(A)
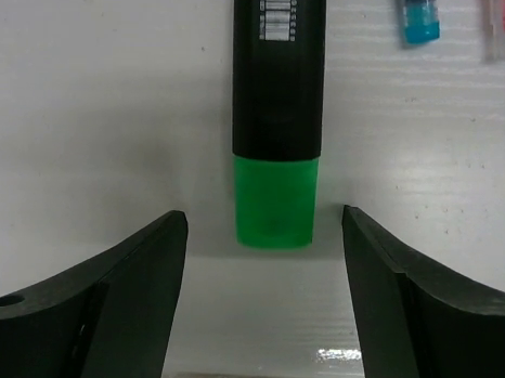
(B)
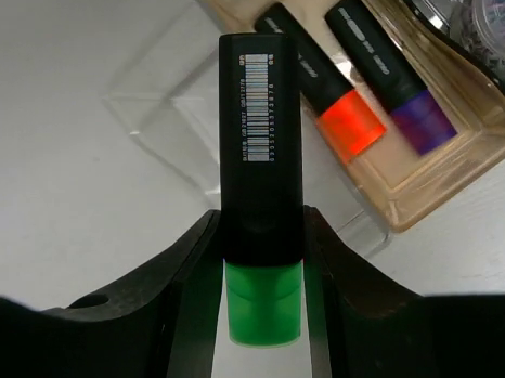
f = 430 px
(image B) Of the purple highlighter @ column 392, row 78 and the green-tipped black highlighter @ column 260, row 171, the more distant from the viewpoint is the purple highlighter.
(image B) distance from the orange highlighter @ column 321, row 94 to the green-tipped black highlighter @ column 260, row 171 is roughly 13.7 cm
